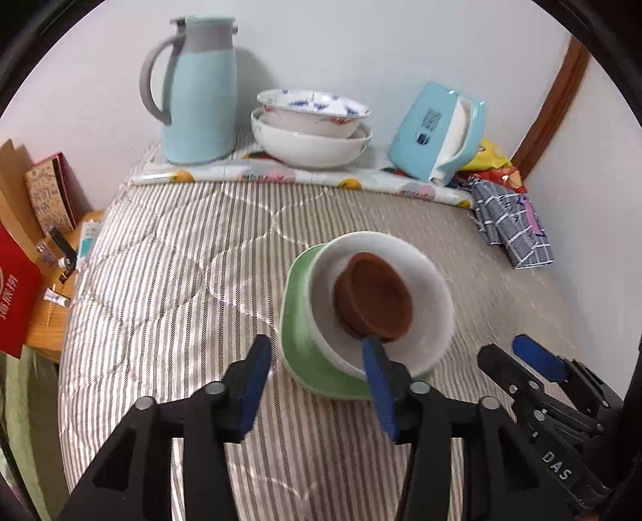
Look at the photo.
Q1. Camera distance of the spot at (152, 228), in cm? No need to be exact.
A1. 25 cm

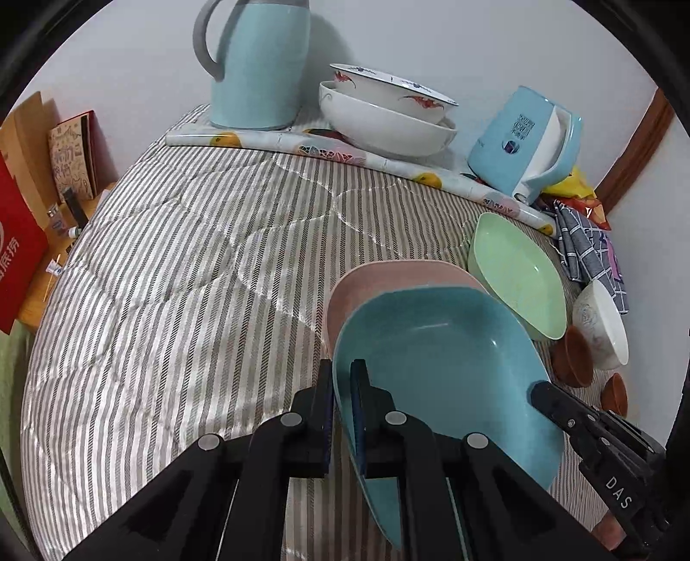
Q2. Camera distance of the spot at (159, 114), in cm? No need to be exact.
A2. 32 cm

